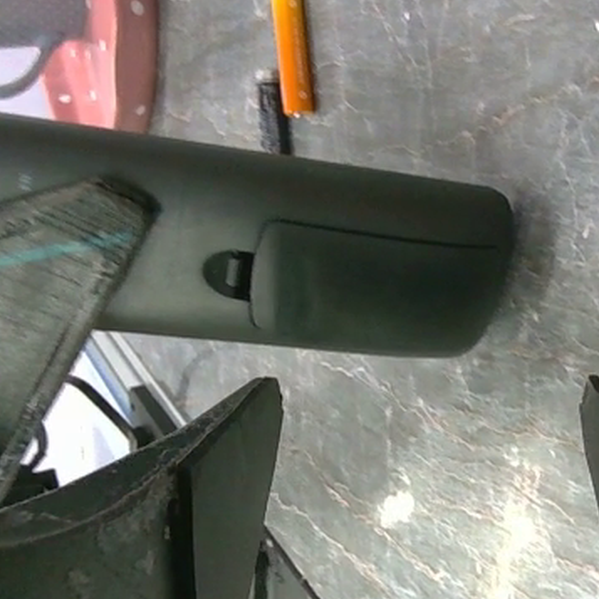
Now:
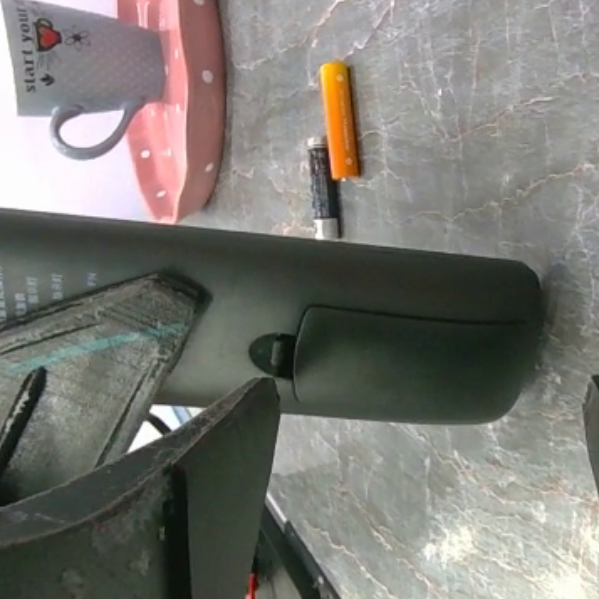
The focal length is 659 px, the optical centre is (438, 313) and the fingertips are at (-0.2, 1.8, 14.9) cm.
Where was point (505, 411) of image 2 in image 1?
[475, 345]
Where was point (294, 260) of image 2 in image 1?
[251, 174]
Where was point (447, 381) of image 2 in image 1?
[415, 311]
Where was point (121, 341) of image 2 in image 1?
[60, 251]
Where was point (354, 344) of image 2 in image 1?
[318, 266]
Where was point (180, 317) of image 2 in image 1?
[127, 226]
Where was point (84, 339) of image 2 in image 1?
[17, 248]
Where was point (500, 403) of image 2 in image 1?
[470, 336]
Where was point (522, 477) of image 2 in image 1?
[494, 421]
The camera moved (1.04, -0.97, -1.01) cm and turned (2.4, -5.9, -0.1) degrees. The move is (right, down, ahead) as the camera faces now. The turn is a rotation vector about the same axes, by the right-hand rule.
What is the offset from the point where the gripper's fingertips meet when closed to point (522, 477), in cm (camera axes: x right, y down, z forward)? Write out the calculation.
In image 1: (494, 421)
Lens distortion: small
With the camera's turn undone = (494, 421) rotated by (-2.4, 5.9, 0.1) degrees = (564, 452)
Parallax in x = 564 − 522 = 42 px
Pixels from centre = 564 − 438 = 126 px
Depth = (focal length × move right − pixels from centre × move ahead) / parallax = (659 × 1.04 − 126 × (-1.01)) / 42 = (685.36 − (-127.26)) / 42 = 812.62 / 42 = 19.3 cm
Right of the camera = (x − centre x) × depth / focal length = (522 − 438) × 19.3 / 659 = 2.5 cm
Down from the camera = (y − centre y) × depth / focal length = (477 − 313) × 19.3 / 659 = 4.8 cm
Offset = (right, down, depth) − fingertips = (2.5, 4.8, 19.3) − (-0.2, 1.8, 14.9) = (2.7, 3.0, 4.4) cm
Between the fingers? no
